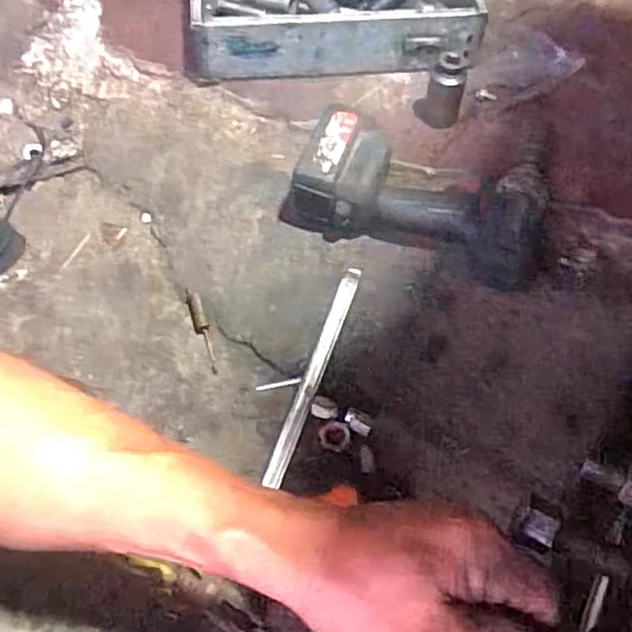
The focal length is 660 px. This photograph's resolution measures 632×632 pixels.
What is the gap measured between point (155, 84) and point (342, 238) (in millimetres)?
313

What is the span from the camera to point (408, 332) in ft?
2.130

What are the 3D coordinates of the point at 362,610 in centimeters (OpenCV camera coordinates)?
(1.7, 11.1, 24.9)

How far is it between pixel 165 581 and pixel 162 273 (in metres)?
0.311

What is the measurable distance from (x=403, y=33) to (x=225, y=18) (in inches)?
7.92

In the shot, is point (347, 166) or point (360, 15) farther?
point (360, 15)

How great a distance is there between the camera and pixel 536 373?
62.3 cm

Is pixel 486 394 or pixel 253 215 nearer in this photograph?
pixel 486 394

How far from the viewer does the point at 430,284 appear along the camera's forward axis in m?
0.665

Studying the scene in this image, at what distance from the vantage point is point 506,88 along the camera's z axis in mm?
774

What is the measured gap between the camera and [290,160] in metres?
0.744

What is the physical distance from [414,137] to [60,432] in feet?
1.820

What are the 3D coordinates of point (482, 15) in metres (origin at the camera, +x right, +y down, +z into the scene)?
(0.190, -0.343, 0.758)

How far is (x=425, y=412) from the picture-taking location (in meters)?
0.618

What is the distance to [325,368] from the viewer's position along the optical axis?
634 mm

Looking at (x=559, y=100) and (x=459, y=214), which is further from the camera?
(x=559, y=100)

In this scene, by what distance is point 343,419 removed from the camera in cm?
60.7

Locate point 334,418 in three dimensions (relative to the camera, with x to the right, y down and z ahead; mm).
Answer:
(17, 94, 610)

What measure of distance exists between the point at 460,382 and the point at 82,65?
611mm

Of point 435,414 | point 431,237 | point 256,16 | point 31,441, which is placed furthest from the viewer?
point 256,16

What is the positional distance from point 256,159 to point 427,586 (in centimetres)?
58.4

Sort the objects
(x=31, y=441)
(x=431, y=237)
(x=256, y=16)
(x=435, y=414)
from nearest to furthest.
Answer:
(x=31, y=441) < (x=435, y=414) < (x=431, y=237) < (x=256, y=16)

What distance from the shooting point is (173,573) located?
0.551m
